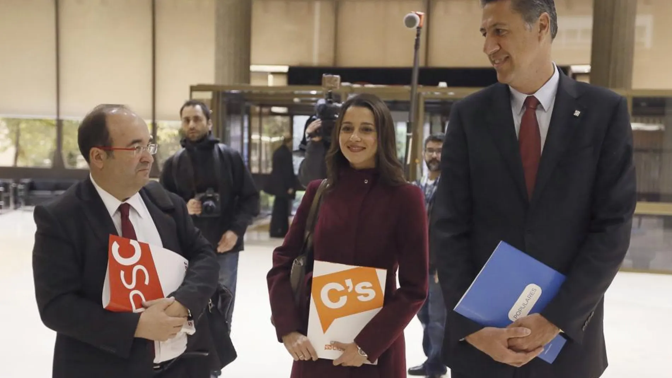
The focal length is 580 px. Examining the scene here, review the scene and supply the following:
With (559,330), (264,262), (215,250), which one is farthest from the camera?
(264,262)

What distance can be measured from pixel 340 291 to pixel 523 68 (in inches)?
33.9

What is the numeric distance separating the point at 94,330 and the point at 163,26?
1260cm

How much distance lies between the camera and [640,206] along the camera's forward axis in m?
7.37

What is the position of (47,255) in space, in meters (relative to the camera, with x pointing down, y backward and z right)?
(0.18, -1.54, -0.76)

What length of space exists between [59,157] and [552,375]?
14.0 metres

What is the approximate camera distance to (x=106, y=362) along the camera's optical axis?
1585 mm

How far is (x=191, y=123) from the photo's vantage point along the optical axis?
3.55 metres

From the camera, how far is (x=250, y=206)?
369cm

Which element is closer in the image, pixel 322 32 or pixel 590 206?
pixel 590 206

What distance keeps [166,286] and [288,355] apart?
271cm

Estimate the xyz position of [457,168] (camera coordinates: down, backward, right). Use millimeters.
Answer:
(-57, -1587, 331)

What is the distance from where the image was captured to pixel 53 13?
13.2m

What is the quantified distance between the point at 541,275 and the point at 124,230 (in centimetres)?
115

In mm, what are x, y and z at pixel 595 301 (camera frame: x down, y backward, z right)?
(281, -1447, 646)

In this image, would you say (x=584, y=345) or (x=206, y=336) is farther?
(x=206, y=336)

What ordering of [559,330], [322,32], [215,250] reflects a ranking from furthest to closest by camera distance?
1. [322,32]
2. [215,250]
3. [559,330]

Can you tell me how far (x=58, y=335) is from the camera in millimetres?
1616

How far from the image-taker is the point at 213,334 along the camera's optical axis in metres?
1.87

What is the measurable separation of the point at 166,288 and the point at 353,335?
1.97ft

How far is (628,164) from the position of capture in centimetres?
146

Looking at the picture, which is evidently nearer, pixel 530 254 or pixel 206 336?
pixel 530 254

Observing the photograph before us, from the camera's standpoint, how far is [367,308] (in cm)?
185
